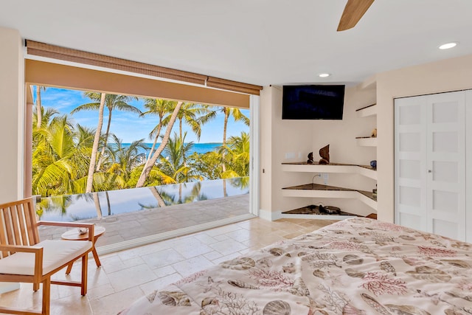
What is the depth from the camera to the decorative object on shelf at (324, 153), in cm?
464.8
